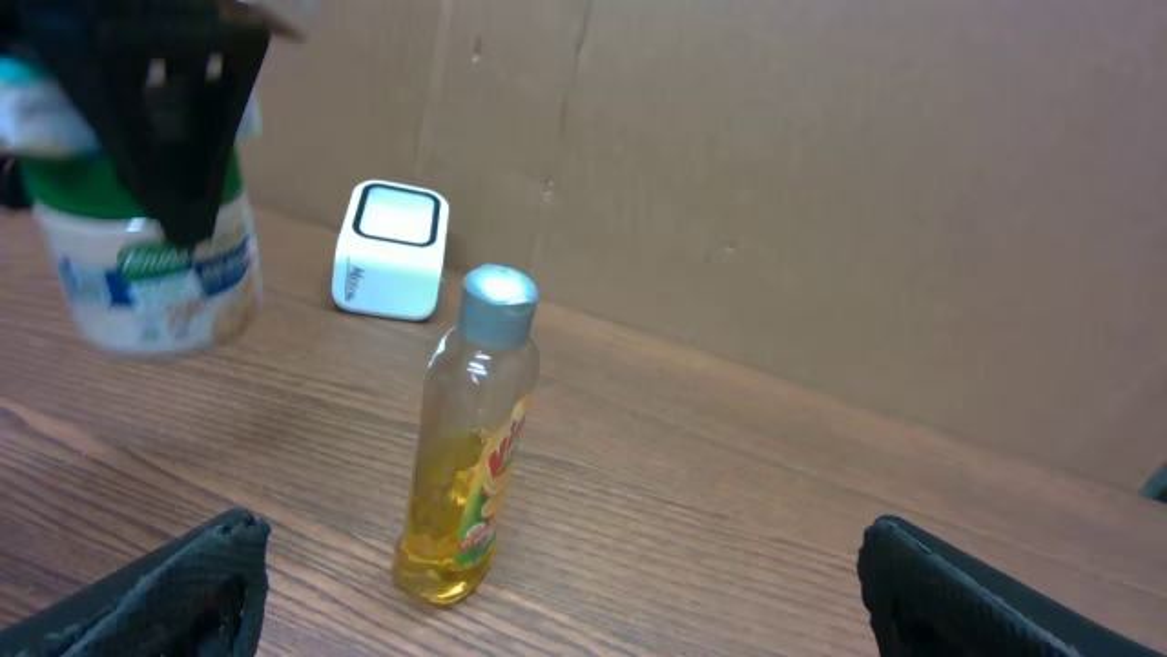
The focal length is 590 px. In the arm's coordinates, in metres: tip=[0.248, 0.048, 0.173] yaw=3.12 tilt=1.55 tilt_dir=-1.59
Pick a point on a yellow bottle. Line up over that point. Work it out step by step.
Yellow bottle: at (484, 364)
Going straight down, the gripper lands: below the picture
Gap right in the picture ≈ -0.027 m
Gap up in the picture ≈ 0.139 m
Picture right, in the arm's axes = (cos(yaw), sin(yaw)) = (cos(3.12), sin(3.12)) = (-1.000, 0.022)
Picture up, in the arm's axes = (-sin(yaw), cos(yaw)) = (-0.022, -1.000)
Move = gap right × picture right + gap up × picture up = -0.027 × (-1.000, 0.022) + 0.139 × (-0.022, -1.000) = (0.024, -0.140) m
New position = tip + move = (0.248, 0.048) + (0.024, -0.140) = (0.272, -0.092) m
Distance to move = √(0.024² + (-0.140)²) = 0.142 m
Lined up before the move (within 0.02 m)? 0.142 ≥ 0.02, so no
